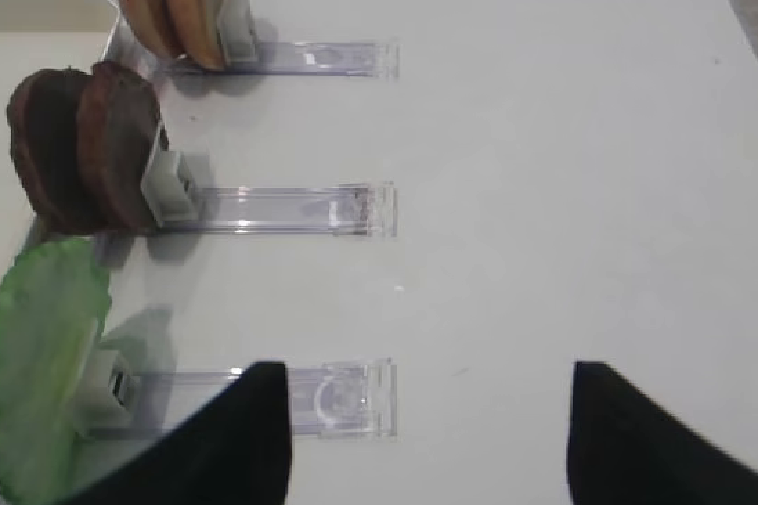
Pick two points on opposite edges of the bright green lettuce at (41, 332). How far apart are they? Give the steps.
Actual span ≈ 10.5 cm
Edge pixels: (3, 496), (63, 241)
Span in the image = √((63 - 3)² + (496 - 241)²) = 262 px
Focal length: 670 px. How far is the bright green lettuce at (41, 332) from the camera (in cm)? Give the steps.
Distance from the camera = focal length × actual span / span in the image = 670 × 10.5 / 262 = 26.9 cm
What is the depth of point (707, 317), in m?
0.375
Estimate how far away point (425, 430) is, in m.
0.333
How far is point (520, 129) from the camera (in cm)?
46.1
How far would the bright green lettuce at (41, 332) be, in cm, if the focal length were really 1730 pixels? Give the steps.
Distance from the camera = focal length × actual span / span in the image = 1730 × 10.5 / 262 = 69.3 cm
